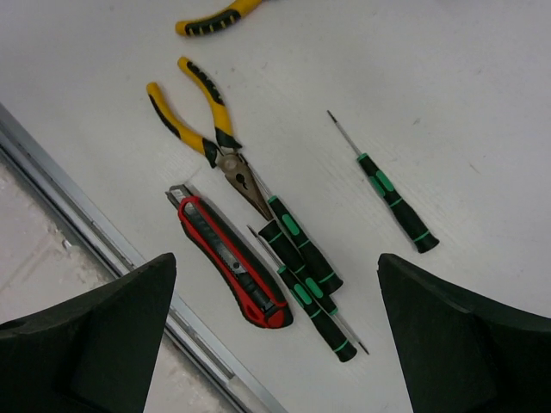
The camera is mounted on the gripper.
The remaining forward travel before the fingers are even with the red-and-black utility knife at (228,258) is 3.3 inches.
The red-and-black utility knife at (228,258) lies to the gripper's left.
